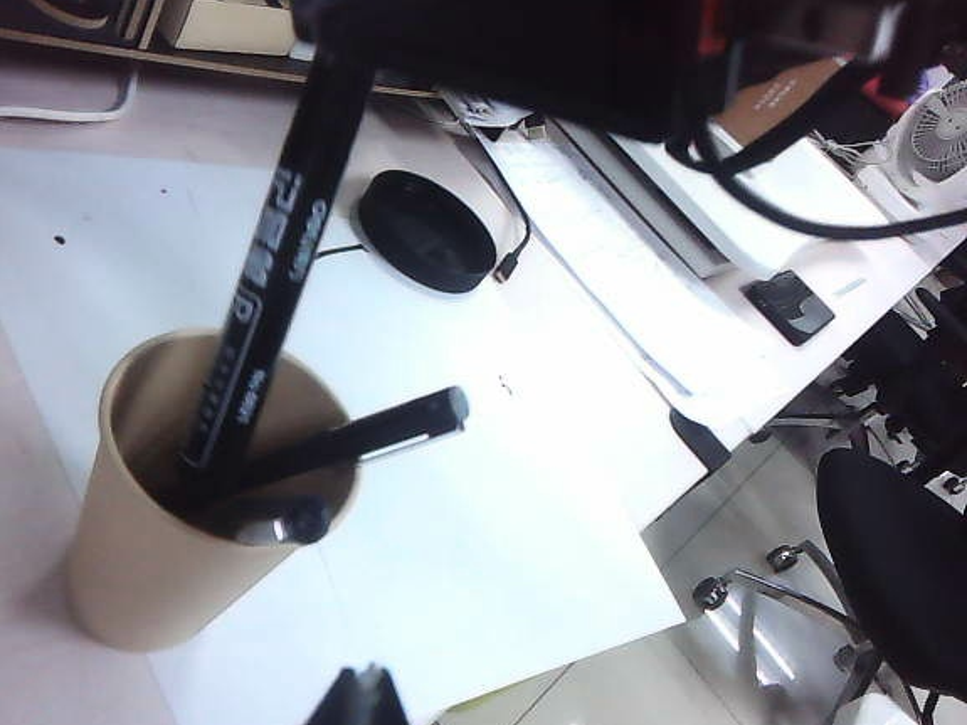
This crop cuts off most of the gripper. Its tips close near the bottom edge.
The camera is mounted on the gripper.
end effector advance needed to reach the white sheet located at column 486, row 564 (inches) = 8.5
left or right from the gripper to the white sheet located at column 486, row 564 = right
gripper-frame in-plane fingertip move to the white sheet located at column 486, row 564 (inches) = 1.1 to the right and 6.8 down
